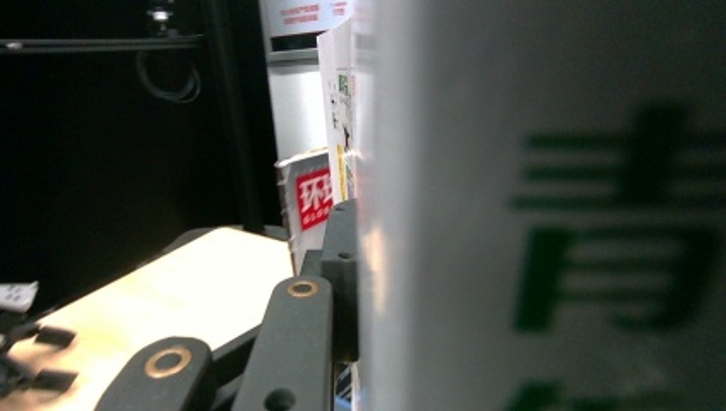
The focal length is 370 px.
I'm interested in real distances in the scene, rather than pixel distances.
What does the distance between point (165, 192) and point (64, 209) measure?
382mm

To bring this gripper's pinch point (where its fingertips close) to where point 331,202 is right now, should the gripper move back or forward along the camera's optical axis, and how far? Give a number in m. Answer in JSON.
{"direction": "forward", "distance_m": 0.249}

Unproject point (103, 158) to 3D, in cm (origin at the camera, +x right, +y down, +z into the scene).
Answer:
(-101.5, -18.5, 145.2)

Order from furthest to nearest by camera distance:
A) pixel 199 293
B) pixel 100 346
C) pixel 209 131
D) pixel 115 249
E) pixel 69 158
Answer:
1. pixel 209 131
2. pixel 115 249
3. pixel 69 158
4. pixel 199 293
5. pixel 100 346

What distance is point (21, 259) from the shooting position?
1309 mm

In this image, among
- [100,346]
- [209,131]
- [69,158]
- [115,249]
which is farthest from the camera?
[209,131]

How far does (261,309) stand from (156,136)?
1.339m

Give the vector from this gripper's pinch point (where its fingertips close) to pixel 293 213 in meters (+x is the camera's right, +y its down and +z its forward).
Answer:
(-0.067, 0.000, 0.205)

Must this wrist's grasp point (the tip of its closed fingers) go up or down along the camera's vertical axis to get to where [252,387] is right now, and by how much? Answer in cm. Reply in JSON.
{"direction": "down", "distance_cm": 2.2}

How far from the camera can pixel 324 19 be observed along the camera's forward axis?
1645 millimetres

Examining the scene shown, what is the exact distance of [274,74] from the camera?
1.873 m

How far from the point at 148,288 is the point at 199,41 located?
1.324m

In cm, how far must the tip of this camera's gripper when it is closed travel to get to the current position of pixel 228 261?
66.7

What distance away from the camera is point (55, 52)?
1196 mm

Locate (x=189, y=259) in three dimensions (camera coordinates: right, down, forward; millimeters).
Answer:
(-339, 107, 730)

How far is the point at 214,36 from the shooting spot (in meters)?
1.557

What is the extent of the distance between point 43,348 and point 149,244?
4.166ft

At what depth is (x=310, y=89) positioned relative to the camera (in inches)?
71.00

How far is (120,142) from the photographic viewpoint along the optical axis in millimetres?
1489

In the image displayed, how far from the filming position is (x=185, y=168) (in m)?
1.738

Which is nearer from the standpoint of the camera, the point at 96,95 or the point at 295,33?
the point at 96,95

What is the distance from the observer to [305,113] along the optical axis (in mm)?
1865

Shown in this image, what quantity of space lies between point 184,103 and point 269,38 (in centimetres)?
52.5

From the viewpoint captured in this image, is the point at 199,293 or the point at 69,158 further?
the point at 69,158

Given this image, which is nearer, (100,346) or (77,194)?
(100,346)

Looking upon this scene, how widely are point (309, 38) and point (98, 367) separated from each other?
1.583 meters

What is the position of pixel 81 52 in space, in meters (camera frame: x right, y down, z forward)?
(-0.965, -0.527, 1.270)
